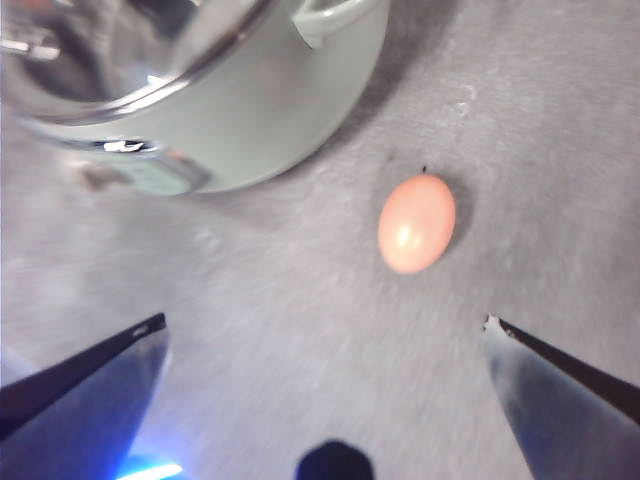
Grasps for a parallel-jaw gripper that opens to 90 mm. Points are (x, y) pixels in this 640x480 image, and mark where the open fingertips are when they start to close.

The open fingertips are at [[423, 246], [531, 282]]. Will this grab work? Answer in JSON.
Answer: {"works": false, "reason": "finger_hits_object"}

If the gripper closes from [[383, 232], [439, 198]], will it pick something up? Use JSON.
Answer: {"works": false, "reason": "too_narrow"}

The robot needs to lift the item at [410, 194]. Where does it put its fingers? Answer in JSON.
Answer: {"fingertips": [[373, 212], [469, 247]]}

